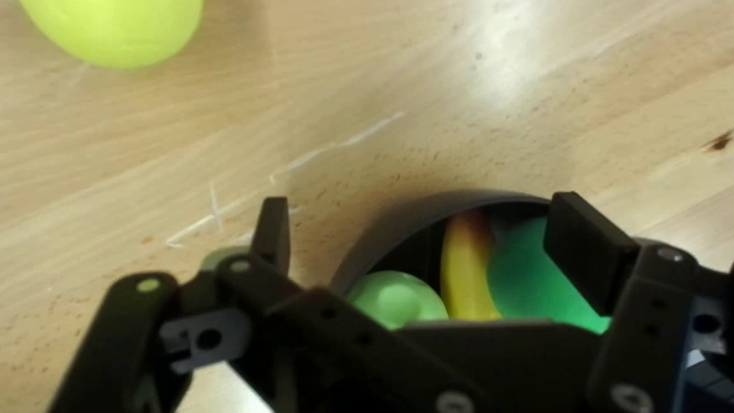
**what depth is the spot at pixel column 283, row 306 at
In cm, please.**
Around 9.5 cm.

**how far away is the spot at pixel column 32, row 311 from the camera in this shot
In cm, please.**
Somewhere near 23.2 cm.

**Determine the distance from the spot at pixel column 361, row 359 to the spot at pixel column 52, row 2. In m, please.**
That's roughly 0.153 m.

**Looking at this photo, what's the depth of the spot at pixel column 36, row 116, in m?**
I'd estimate 0.201 m.

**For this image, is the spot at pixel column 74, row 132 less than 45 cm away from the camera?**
yes

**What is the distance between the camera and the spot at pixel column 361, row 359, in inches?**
Somewhere near 3.1 in.

